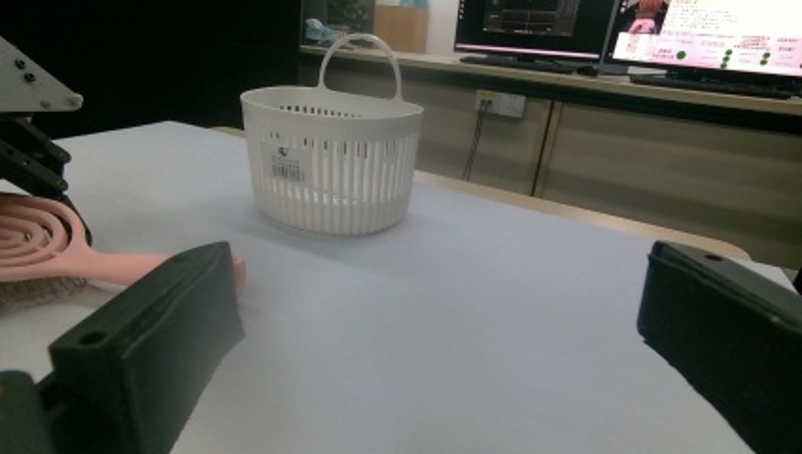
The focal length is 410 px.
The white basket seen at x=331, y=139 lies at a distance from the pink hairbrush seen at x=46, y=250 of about 19 cm.
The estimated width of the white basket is 14 cm.
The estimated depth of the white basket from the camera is 30 cm.
